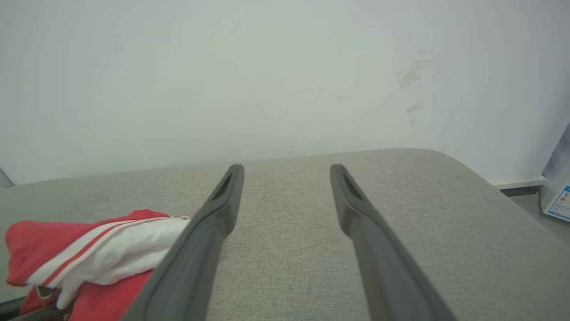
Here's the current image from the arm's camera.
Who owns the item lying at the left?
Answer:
Can't tell from the photo.
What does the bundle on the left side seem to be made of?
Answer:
It seems to be made of soft fabric.
Distance, the surface at 157,127 to the surface at 172,35? Roughly is fine. Tell me briefly.
Answer:
Roughly 25 cm.
How far from the pale wall at 266,67 is the surface at 507,116? Roughly is fine. Tell me briefly.
Answer:
approx 70 cm
Given the surface at 301,198 and the pale wall at 266,67, return the one closer to the camera. Tell me briefly.
Answer:
The surface at 301,198 is closest.
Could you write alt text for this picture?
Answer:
Two dark gripper fingers reach over a speckled grey surface, with red and white cloth to the left and a pale wall behind.
